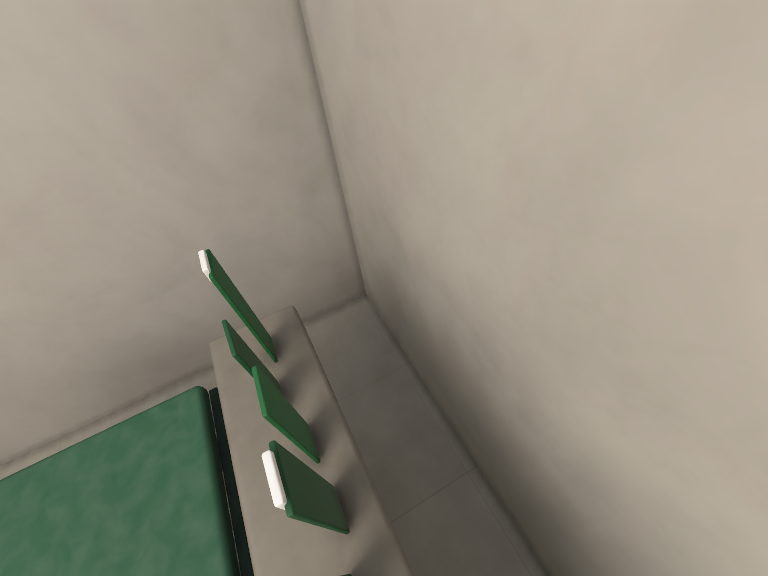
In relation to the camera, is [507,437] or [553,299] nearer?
[553,299]

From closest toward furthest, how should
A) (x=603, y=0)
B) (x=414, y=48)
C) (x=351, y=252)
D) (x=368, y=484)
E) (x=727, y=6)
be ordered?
(x=727, y=6), (x=603, y=0), (x=414, y=48), (x=368, y=484), (x=351, y=252)

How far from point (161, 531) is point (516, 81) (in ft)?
2.820

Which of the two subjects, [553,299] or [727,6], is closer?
[727,6]

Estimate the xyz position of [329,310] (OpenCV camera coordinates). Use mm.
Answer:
(-297, 123, 1801)

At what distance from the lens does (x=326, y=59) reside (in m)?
0.886

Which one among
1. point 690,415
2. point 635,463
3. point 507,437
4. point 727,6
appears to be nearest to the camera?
point 727,6

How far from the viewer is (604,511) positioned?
601mm

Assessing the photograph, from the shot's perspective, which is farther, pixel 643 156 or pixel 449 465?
pixel 449 465

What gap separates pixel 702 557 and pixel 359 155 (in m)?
1.045

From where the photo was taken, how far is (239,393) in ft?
2.313

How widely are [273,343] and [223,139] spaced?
0.674 m

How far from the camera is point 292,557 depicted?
0.520 meters

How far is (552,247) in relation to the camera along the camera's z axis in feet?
1.446

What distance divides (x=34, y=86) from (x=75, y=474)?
85.9 cm

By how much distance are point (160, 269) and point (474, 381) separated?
1.144m

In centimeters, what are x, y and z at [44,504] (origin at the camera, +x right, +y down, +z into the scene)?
(-62.2, 39.7, 60.5)

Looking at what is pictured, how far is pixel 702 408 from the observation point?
34.7 cm

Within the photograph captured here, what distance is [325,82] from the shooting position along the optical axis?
97.1 centimetres

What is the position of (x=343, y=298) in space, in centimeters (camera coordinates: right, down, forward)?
(-22.0, 5.7, 178.9)

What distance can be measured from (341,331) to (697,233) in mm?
1530

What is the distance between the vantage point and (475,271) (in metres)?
0.652

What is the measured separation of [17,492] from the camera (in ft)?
2.043
